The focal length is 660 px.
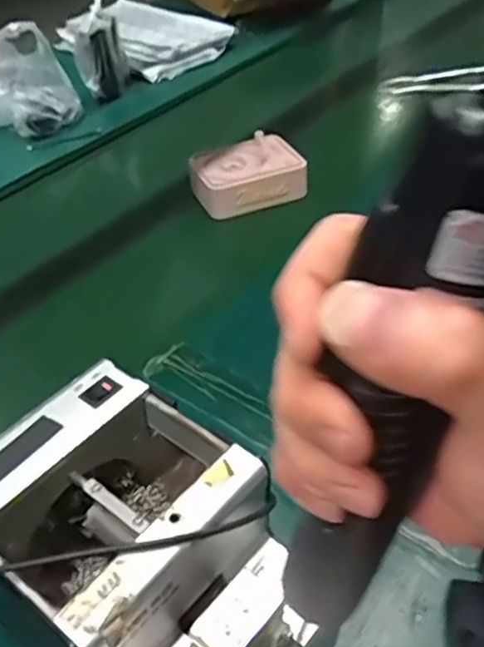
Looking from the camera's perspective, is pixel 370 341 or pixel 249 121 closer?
pixel 370 341

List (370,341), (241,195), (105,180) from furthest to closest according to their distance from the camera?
(105,180) > (241,195) > (370,341)

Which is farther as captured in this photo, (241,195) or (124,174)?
(124,174)

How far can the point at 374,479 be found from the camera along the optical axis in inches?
7.33

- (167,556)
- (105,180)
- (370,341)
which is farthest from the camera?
(105,180)

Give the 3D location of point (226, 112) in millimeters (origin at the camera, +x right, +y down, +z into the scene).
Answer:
(-29, -375, 1216)

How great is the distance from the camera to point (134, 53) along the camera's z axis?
1.142 m

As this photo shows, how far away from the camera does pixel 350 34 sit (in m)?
1.453

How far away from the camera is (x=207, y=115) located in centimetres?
120.1

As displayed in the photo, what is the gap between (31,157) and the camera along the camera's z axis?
38.35 inches

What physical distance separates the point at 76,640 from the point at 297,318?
0.177m

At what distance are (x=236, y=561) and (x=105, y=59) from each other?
889 mm

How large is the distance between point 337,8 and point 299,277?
138.3 cm

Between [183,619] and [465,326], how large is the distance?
25.5 cm

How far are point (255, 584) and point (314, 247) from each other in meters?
0.203

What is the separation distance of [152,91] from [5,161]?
0.937ft

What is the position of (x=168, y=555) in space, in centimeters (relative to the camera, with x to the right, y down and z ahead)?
(-3.3, 10.5, 29.3)

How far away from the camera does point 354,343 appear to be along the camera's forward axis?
14.6 centimetres

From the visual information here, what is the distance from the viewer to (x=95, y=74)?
3.395ft

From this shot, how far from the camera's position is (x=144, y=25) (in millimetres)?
1258

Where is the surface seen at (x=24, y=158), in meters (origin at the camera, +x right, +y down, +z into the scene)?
(-0.319, -0.240, 0.980)

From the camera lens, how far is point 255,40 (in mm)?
1187
